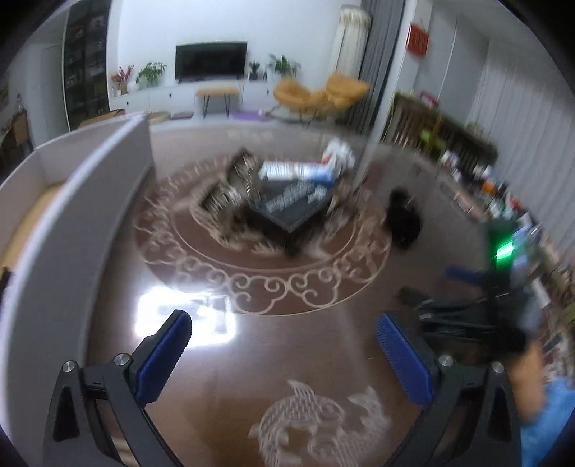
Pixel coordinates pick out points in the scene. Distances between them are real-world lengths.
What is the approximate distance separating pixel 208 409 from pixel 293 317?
0.357 feet

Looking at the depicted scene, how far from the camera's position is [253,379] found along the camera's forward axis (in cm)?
15.1

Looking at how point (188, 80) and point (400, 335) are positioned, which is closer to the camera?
point (400, 335)

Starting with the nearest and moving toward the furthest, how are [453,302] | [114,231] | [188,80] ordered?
[453,302], [114,231], [188,80]

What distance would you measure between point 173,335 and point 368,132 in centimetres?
286.6

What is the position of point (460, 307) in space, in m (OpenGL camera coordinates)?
(0.174, -0.056, -0.157)

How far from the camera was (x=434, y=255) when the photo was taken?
278mm

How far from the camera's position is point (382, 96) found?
75.01 inches

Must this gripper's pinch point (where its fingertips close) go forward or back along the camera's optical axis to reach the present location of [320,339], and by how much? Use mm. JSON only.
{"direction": "forward", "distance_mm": 50}

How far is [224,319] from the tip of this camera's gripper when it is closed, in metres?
0.076

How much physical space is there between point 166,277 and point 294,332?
0.441 feet

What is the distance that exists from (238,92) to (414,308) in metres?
2.686

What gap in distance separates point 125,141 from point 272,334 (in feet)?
1.003

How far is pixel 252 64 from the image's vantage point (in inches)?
78.94

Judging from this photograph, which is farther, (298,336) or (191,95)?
(191,95)

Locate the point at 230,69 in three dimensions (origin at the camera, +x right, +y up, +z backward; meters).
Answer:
(-0.625, 2.208, -2.002)

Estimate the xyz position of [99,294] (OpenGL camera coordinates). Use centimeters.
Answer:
(-19.0, -4.6, -16.9)

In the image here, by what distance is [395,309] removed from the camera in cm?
21.0

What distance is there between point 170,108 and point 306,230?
2.868 m

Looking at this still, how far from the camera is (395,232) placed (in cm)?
28.5

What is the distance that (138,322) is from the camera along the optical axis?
0.162 meters

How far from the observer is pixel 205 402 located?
13.2cm

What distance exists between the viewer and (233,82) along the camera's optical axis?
203.9 cm

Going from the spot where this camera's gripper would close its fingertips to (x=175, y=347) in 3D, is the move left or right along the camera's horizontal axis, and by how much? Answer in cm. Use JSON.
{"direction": "left", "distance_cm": 5.1}

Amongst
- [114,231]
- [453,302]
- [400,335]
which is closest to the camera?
[400,335]

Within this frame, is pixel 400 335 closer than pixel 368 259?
Yes

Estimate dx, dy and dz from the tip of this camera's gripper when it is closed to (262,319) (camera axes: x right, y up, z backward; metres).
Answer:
(-0.017, -0.026, -0.056)
